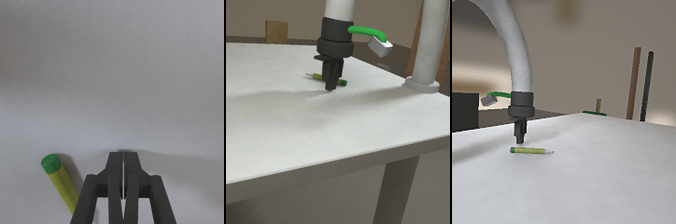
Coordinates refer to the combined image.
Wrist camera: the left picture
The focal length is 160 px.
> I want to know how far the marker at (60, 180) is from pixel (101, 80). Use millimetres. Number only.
98
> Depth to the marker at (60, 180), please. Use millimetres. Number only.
145
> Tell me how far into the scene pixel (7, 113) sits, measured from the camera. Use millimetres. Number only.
133
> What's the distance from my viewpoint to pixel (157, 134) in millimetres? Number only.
127
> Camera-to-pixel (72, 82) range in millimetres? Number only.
115
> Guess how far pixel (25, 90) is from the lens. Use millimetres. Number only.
122
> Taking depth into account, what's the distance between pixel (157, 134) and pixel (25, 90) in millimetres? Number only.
107
